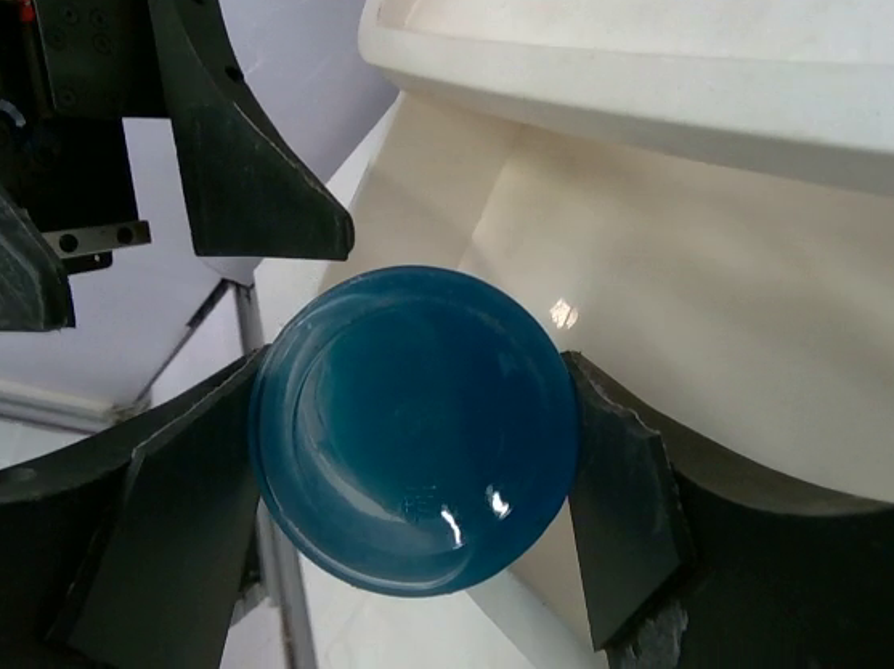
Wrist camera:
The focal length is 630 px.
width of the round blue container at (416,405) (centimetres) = 6.1
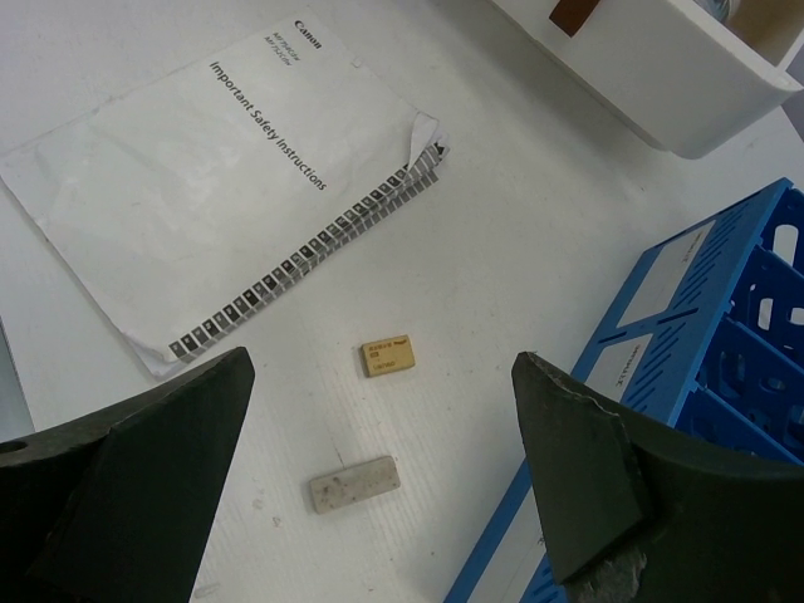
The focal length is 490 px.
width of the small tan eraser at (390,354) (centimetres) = 2.2
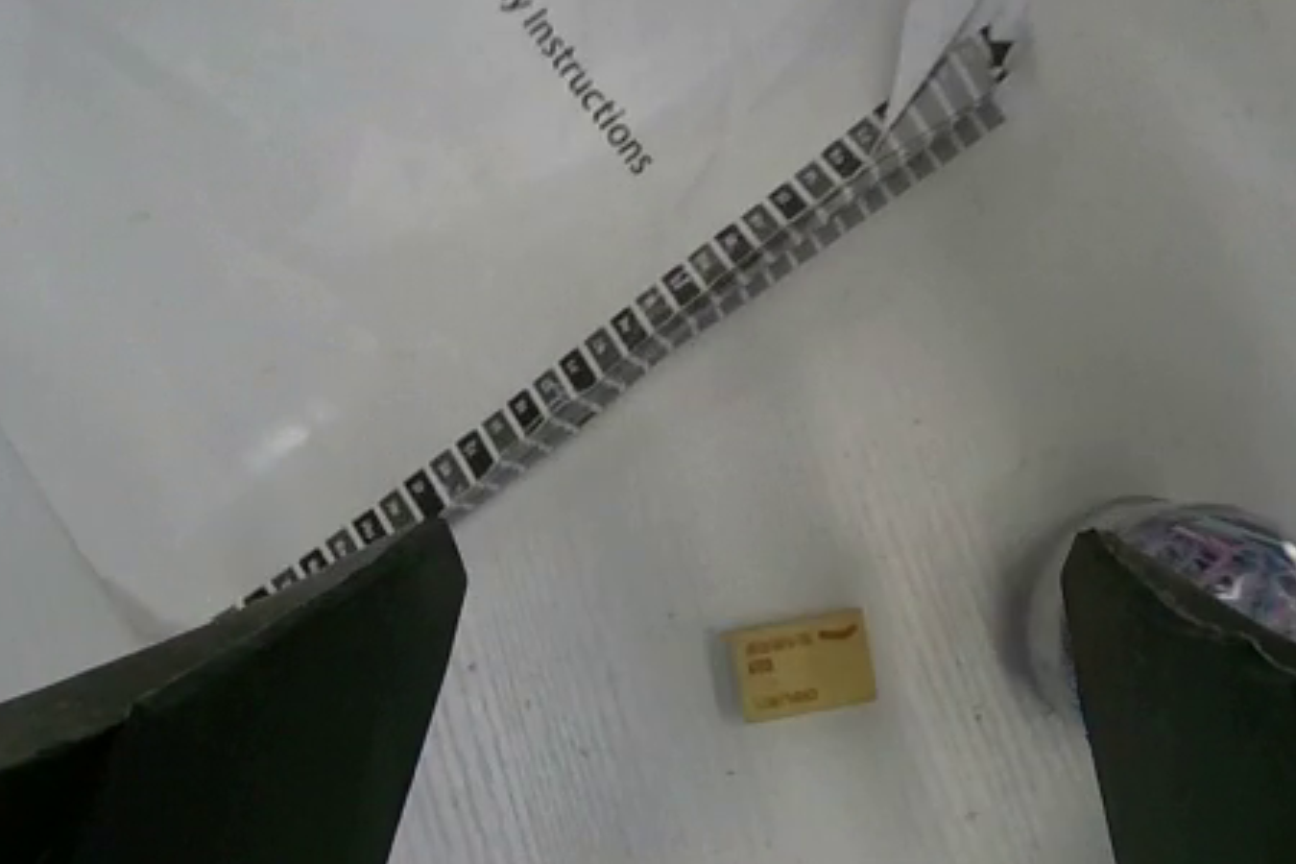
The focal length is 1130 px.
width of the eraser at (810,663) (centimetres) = 2.2
